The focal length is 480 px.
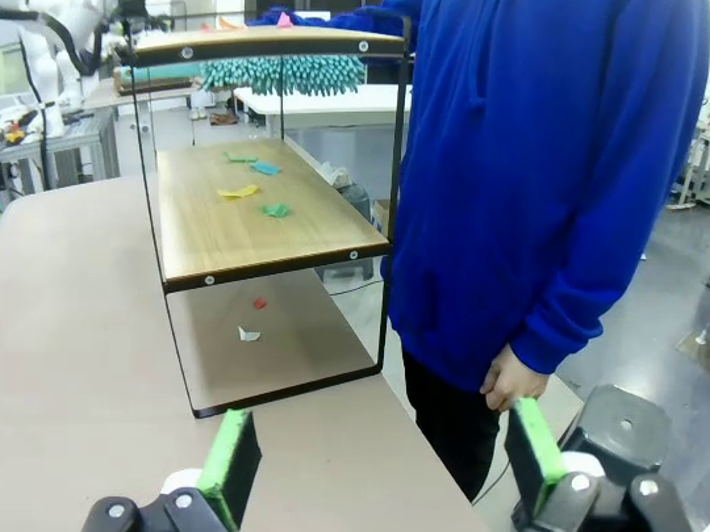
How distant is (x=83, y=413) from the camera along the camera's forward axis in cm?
42.8

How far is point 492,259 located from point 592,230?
13.3cm

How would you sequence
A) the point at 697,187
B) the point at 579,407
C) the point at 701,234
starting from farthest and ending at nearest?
the point at 697,187
the point at 701,234
the point at 579,407

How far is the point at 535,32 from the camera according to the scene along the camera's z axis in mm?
419

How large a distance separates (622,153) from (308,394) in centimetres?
41.4

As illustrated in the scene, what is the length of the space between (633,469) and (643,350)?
1.191 meters

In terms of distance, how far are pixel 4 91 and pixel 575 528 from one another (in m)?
3.465

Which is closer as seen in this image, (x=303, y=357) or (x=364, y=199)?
(x=303, y=357)

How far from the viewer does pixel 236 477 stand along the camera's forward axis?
0.110 metres

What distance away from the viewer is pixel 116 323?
564 millimetres

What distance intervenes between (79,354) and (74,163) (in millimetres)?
2341

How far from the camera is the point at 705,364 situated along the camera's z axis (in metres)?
1.746

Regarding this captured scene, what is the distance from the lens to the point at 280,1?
5685mm

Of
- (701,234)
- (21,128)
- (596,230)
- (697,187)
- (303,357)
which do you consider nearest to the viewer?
(596,230)

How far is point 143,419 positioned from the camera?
0.431 m

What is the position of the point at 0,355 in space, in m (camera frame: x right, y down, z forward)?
(-0.460, 0.112, 0.486)

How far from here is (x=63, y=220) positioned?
83.0 cm

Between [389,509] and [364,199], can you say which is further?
[364,199]

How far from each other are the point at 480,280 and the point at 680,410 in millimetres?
1559

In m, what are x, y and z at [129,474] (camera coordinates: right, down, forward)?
(-0.208, 0.190, 0.372)

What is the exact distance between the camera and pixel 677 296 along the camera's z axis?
2267mm

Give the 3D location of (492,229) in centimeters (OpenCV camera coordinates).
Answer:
(16.4, -4.4, 54.8)

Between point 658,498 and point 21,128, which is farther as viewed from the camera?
point 21,128
